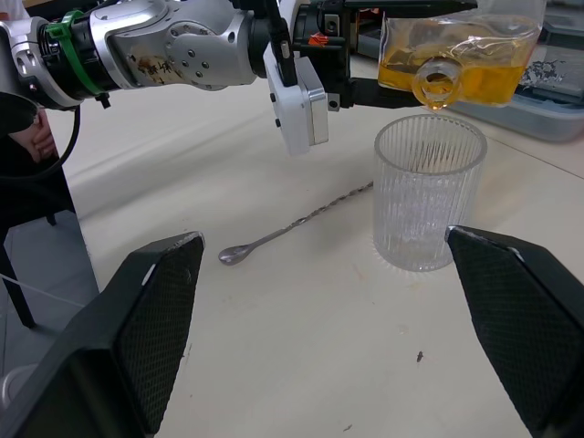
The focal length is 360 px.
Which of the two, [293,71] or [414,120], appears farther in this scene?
[414,120]

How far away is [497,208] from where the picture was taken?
299 millimetres

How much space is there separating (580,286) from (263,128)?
1.313ft

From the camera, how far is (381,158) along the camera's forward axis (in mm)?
222

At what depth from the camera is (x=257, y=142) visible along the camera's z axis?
0.41 m

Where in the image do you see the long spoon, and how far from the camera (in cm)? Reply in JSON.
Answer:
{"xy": [297, 224], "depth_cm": 31.4}

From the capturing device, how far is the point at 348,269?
27.6cm

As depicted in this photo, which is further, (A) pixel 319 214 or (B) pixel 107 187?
(B) pixel 107 187

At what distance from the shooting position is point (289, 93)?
0.627 ft

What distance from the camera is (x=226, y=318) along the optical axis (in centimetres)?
25.6

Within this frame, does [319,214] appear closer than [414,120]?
No

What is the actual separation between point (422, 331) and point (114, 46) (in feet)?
0.94

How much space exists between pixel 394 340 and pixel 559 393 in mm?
176

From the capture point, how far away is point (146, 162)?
1.349 feet

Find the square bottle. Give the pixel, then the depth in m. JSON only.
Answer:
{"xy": [456, 59], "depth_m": 0.211}

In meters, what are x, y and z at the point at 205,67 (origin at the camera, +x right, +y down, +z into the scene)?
(-0.061, -0.106, 0.250)

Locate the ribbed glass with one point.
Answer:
(427, 192)

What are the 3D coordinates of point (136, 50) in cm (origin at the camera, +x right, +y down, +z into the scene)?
(-10.9, -11.7, 24.9)

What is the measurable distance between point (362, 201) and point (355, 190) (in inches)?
0.61

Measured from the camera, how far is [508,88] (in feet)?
0.71
